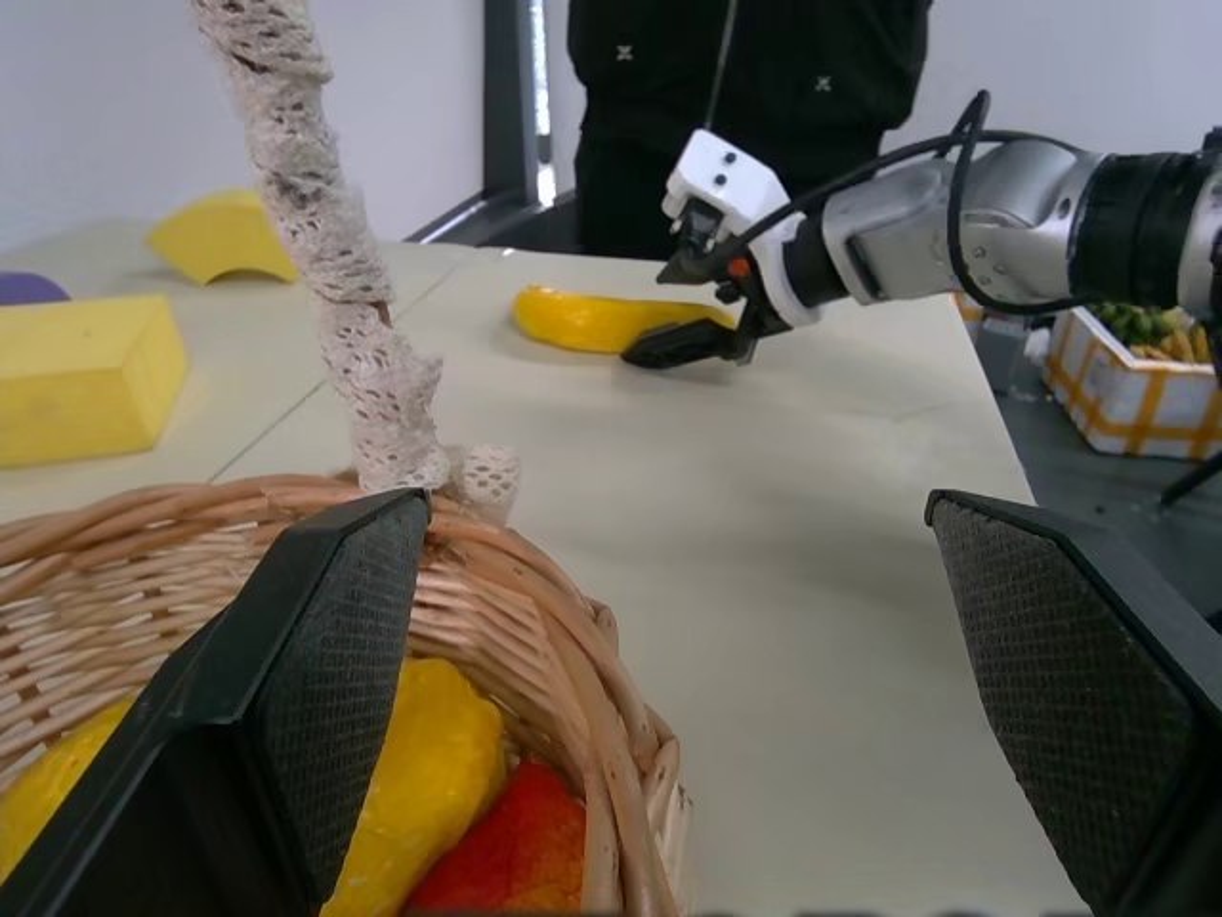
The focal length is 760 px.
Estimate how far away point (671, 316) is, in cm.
49.2
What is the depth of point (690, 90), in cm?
82.3
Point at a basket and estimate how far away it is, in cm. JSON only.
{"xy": [111, 581], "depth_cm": 19.9}
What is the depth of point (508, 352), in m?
0.505
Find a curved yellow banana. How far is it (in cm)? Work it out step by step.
Pixel: (554, 316)
Endpoints: (620, 351), (626, 300)
Apparent span = √((626 − 620)² + (351 − 300)²) = 51 px
Real span ≈ 3.4 cm
Depth = focal length × real span ÷ apparent span = 760 × 3.4 ÷ 51 = 50.7 cm
